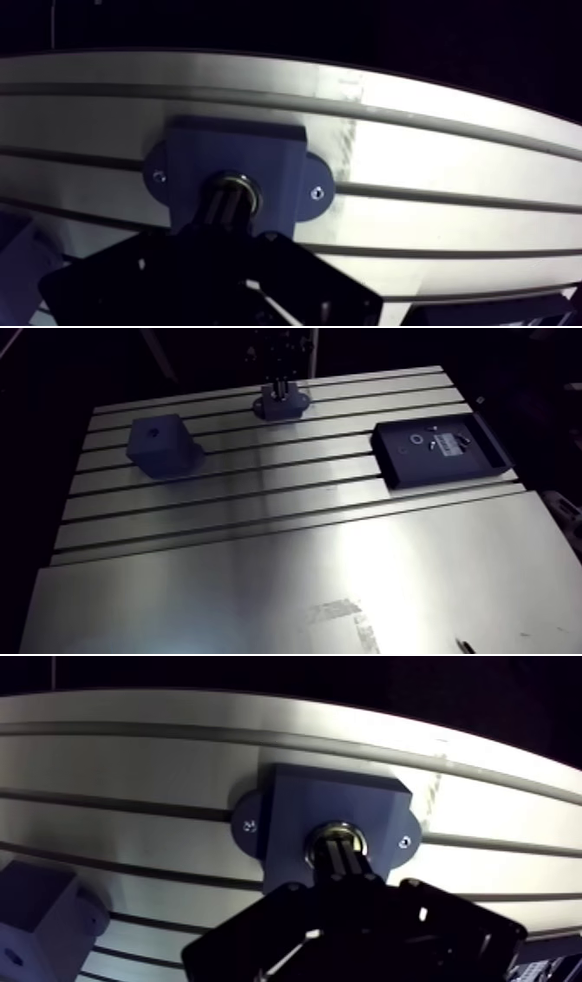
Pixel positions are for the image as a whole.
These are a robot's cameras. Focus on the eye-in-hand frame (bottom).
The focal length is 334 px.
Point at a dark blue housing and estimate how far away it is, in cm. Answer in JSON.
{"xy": [286, 816], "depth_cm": 17.6}
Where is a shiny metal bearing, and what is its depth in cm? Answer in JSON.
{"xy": [338, 832], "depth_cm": 17.5}
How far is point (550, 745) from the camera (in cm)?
18.1
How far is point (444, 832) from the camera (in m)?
0.206
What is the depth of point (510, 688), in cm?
17.0
